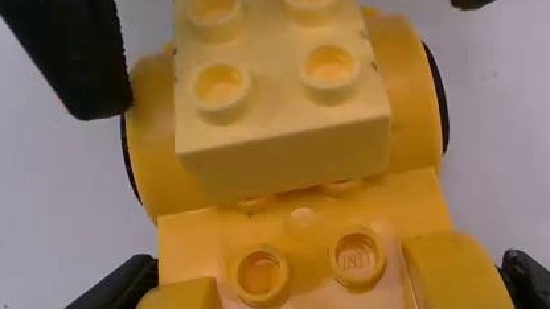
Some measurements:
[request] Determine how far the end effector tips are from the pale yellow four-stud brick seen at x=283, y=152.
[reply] 0.031 m.
